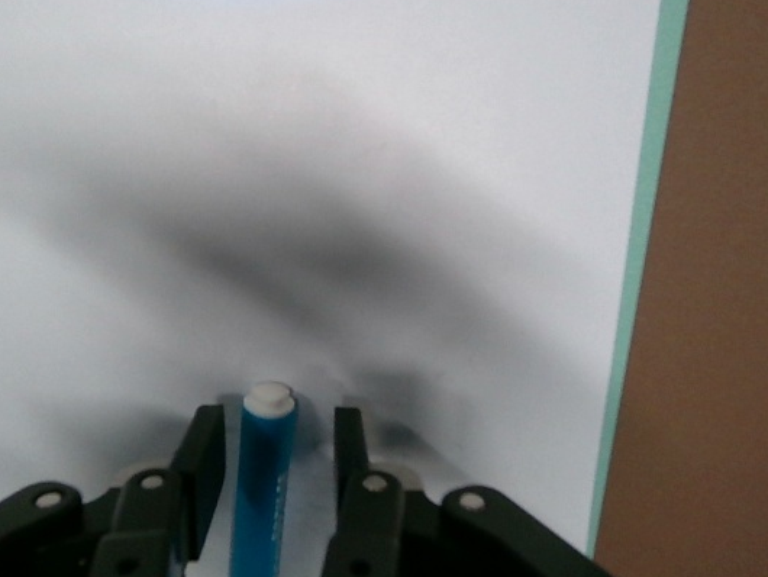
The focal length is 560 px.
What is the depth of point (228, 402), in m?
0.176
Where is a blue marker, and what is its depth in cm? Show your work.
Location: (268, 413)
Opposite edges: (238, 481), (286, 486)
Span in pixels = √((286 - 238)² + (486 - 481)²) = 48 px
True span ≈ 1.4 cm
Depth = focal length · true span / span in pixels = 560 · 1.4 / 48 = 16.3 cm
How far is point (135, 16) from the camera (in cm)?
16.0
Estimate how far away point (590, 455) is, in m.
0.177
